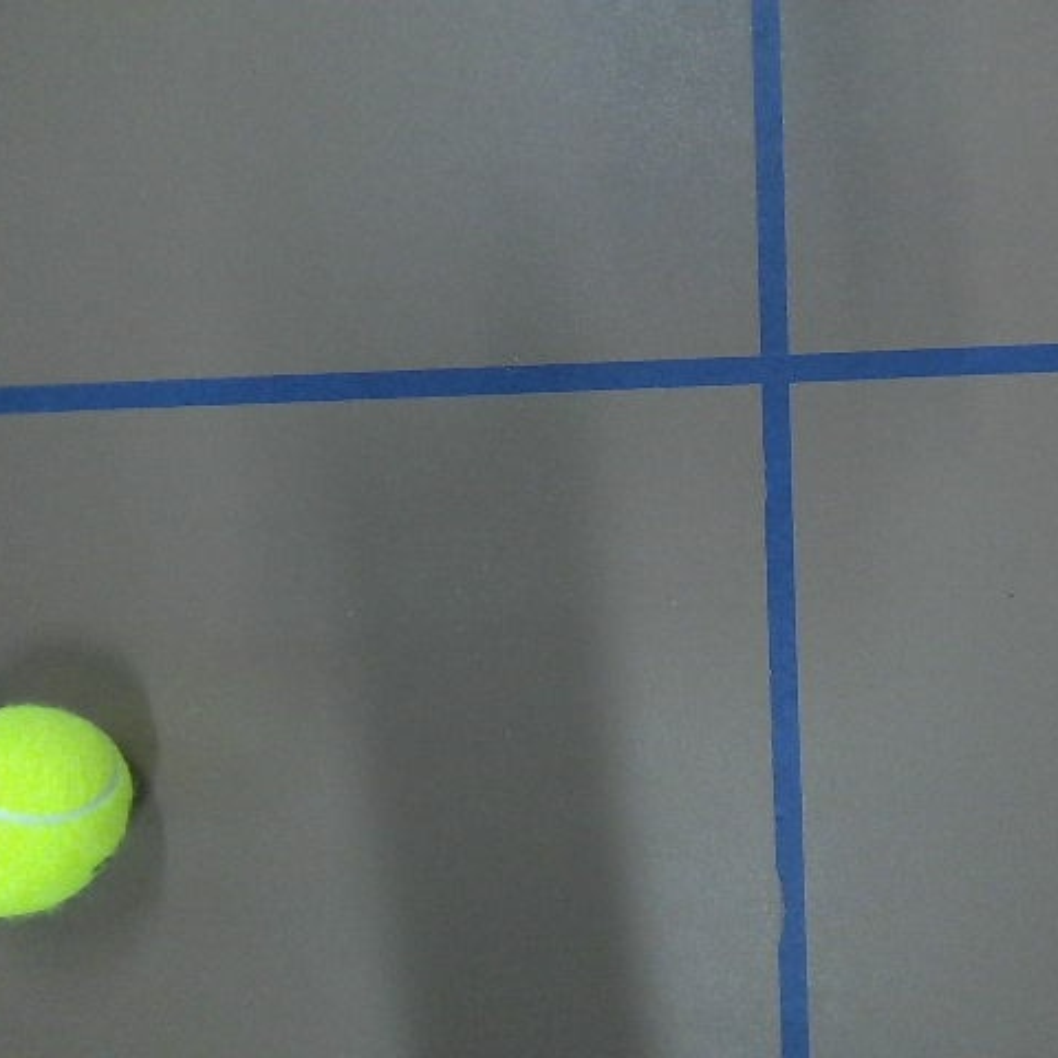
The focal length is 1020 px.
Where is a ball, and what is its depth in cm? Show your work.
Pixel: (54, 783)
Opposite edges: (52, 708), (52, 907)
Size in the image = 907 - 708 = 199 px
Real size: about 6.4 cm
Distance = focal length * real size / size in the image = 1020 * 6.4 / 199 = 32.8 cm
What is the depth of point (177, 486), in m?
0.375
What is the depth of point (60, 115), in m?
0.374
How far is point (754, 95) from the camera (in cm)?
36.6
